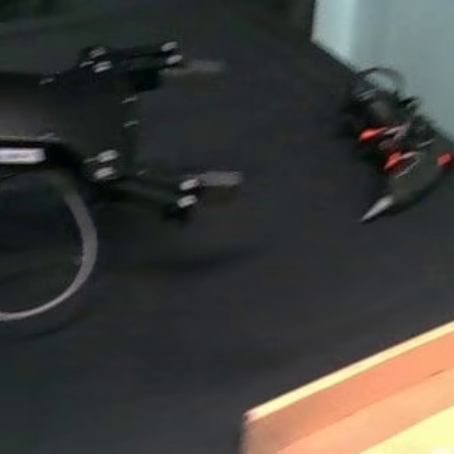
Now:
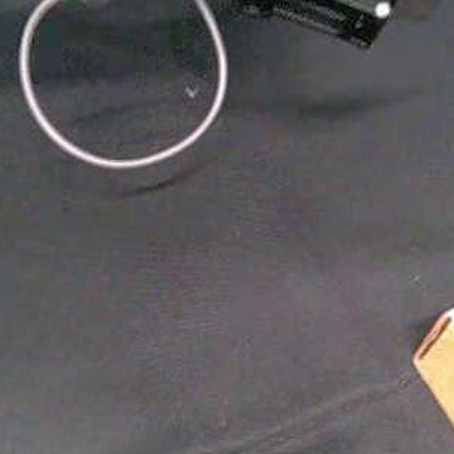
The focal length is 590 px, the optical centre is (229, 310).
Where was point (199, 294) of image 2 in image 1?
[80, 413]
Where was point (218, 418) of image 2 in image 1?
out of view
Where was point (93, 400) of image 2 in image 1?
out of view
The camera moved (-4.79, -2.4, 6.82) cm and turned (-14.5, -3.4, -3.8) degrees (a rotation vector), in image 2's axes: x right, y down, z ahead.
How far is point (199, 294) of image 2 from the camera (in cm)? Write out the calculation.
Same point in image 1: (80, 413)
Lens distortion: small
Corrected for the turn = (80, 413) rotated by (14.5, 3.4, 3.8) degrees = (117, 254)
Parallax in x = 117 - 199 = -82 px
Pixels from centre = 117 - 229 = -112 px
Depth = (focal length * move right - pixels from centre * move ahead) / parallax = (590 * (-4.79) - (-112) * 6.82) / (-82) = (-2826.1 - (-763.84)) / (-82) = -2062.26 / (-82) = 25.1 cm
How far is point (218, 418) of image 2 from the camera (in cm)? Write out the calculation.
Same point in image 1: out of view, so can't triangulate
Depth by eye: about 22.5 cm
